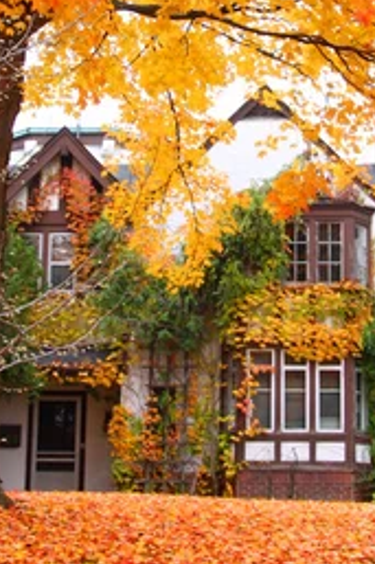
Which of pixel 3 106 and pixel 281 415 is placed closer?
pixel 3 106

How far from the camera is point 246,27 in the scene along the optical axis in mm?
10683

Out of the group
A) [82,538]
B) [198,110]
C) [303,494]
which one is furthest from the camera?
[303,494]

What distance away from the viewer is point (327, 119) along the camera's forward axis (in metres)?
11.9

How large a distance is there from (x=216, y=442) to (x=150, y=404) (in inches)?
57.0

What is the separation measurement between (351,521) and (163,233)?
6.60m

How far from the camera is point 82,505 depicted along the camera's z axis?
12.2 metres

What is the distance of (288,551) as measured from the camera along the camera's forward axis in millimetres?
9939

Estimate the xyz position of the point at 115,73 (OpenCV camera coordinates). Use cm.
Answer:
(-71, -205, 1149)

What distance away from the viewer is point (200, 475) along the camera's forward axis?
70.8 feet

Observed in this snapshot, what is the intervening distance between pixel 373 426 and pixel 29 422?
6968 millimetres

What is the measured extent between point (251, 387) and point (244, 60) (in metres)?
10.3

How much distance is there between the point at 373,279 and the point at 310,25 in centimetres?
1256

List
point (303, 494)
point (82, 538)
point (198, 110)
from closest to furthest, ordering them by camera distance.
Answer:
1. point (82, 538)
2. point (198, 110)
3. point (303, 494)

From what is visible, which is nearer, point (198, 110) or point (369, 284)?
point (198, 110)

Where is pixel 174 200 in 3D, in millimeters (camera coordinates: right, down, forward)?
(-212, -1313, 19042)

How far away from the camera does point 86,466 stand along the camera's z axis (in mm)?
24302

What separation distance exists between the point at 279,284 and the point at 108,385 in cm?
371

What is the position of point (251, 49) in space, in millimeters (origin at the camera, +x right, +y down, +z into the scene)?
(660, -2417, 12108)

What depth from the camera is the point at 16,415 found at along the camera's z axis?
2411 cm

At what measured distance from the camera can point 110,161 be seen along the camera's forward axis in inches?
672

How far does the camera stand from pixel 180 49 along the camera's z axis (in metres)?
11.3
